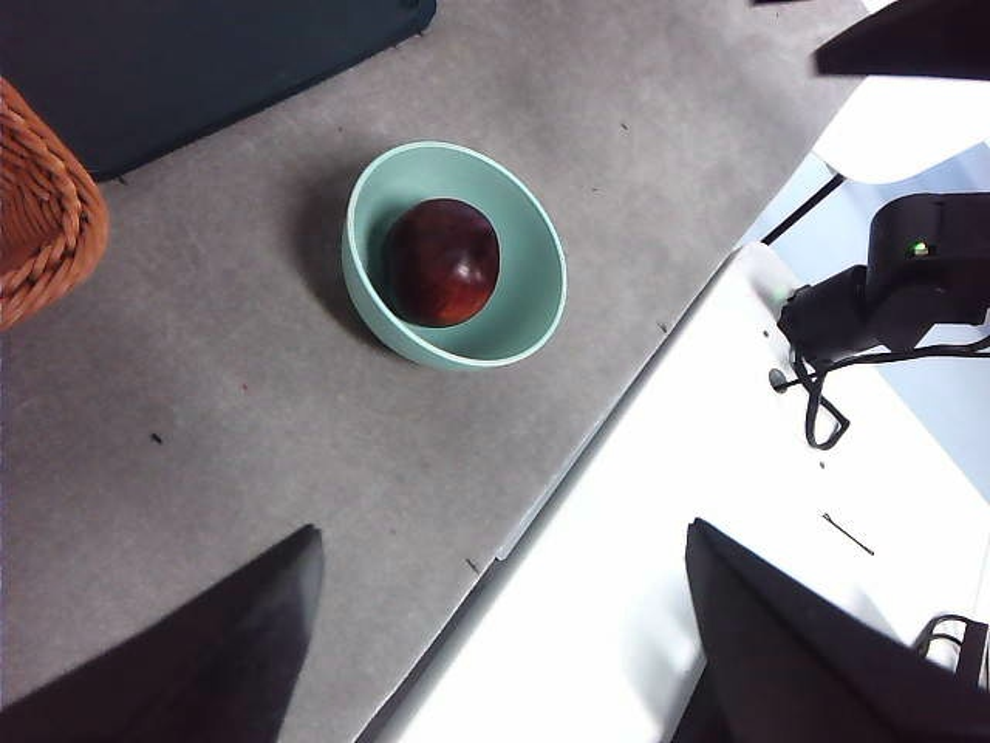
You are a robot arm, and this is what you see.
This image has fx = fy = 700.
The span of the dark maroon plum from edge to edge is 5.7 cm.
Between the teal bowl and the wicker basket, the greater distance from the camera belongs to the teal bowl.
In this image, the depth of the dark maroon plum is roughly 33.9 cm.
